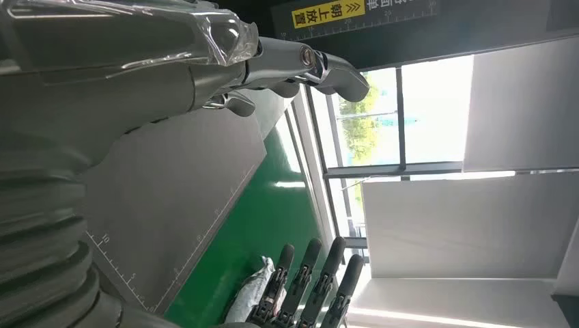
further back: the point at 89,184 or the point at 130,137: the point at 130,137
